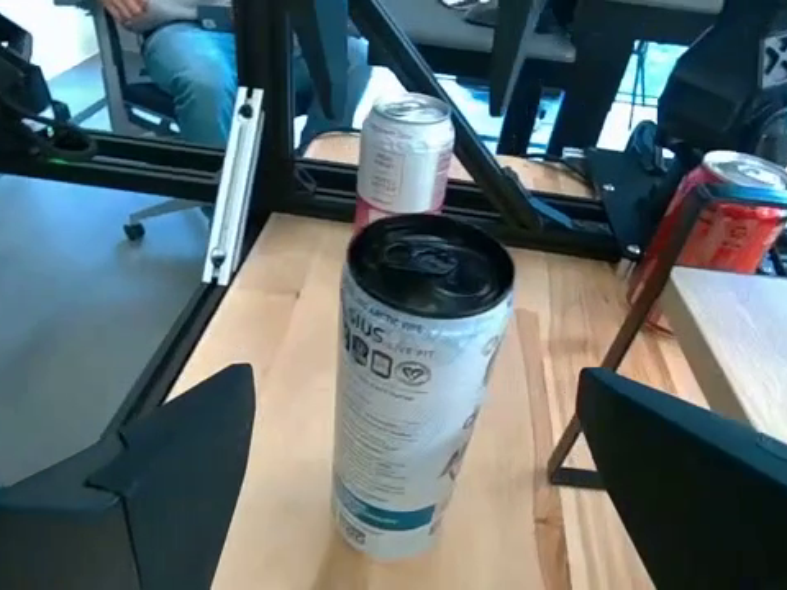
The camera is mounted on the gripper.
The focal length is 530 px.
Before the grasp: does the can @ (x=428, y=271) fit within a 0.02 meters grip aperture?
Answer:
no
